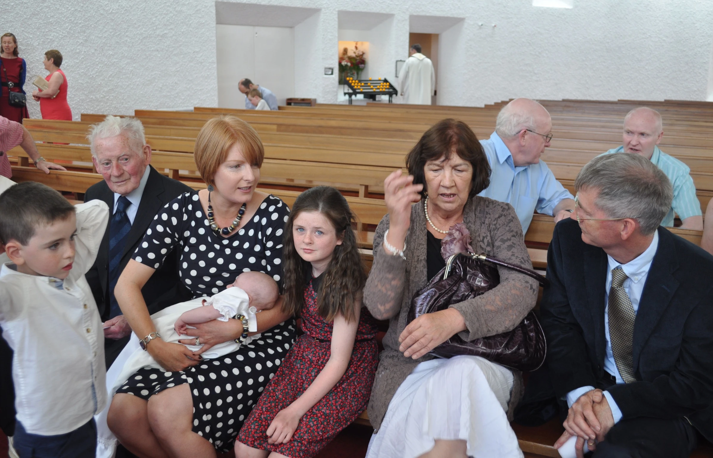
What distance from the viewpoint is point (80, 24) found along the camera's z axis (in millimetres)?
7887

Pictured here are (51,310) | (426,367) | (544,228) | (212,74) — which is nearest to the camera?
(51,310)

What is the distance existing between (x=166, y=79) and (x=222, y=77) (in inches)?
76.6

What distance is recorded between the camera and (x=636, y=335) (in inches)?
62.4

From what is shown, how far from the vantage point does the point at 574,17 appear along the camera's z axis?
12.2 metres

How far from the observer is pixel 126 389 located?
5.55 ft

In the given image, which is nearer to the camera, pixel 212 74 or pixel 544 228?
pixel 544 228

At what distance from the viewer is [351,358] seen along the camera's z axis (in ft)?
6.02

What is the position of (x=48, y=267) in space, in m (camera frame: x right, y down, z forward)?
(-0.72, 0.09, 1.35)

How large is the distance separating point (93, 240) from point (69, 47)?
7518 mm

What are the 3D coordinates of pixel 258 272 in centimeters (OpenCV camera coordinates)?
(-32, 14, 190)

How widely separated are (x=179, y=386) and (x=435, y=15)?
11.0 metres

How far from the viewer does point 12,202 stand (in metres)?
1.32

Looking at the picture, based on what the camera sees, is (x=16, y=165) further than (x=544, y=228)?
Yes

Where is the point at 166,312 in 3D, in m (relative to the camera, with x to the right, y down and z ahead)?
(-0.62, 0.27, 1.87)

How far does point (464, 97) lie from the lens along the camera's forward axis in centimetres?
1212

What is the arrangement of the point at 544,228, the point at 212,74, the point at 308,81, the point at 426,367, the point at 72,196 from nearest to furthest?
the point at 426,367 → the point at 544,228 → the point at 72,196 → the point at 212,74 → the point at 308,81

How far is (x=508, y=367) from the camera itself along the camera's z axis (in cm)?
167

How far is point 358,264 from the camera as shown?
5.93ft

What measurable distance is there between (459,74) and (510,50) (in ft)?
4.00

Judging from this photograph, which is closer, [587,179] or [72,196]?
[587,179]

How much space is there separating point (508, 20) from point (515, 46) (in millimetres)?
551

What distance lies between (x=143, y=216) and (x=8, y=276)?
0.87 m
